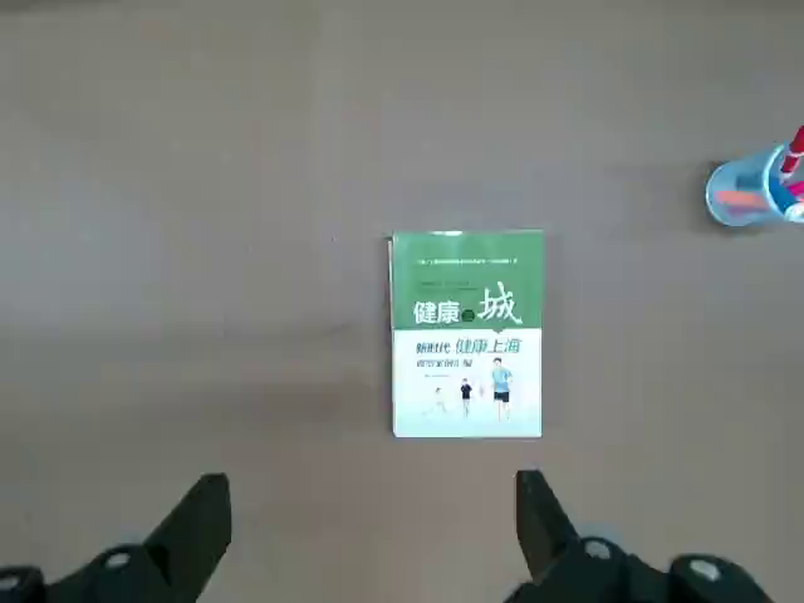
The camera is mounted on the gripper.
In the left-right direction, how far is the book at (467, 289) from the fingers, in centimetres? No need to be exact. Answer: It comes to 8 centimetres right.
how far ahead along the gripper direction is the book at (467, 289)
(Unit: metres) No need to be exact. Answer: 0.41 metres or so.
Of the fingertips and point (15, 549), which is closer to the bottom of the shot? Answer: Point (15, 549) is nearer the bottom of the shot than the fingertips.
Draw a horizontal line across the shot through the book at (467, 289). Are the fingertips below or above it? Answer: The fingertips appear below the book at (467, 289) in the shot.
